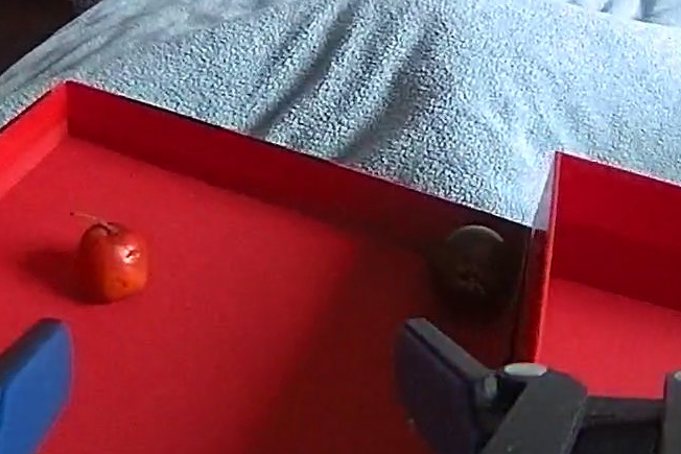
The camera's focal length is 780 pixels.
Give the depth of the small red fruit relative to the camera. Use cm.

30.6 centimeters

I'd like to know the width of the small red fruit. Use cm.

2.8 centimeters

